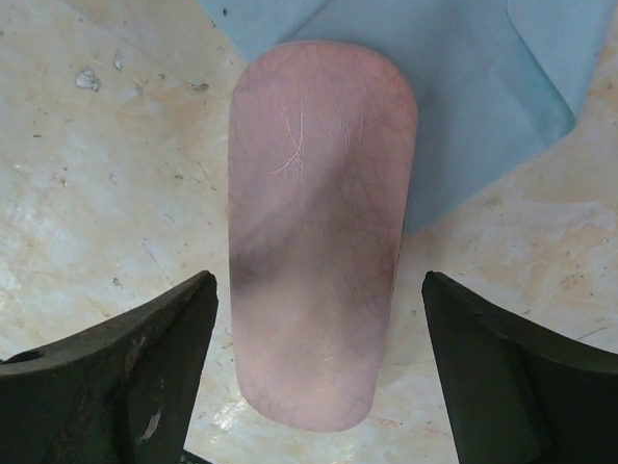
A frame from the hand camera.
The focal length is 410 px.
(1) lateral offset of the light blue cleaning cloth at pixel 493,48 from the gripper fingers?
Solution: right 59 mm
(2) If the hand keeps moving straight where it points, how far until the fingertips are level with the light blue cleaning cloth at pixel 493,48?
Solution: 54 mm
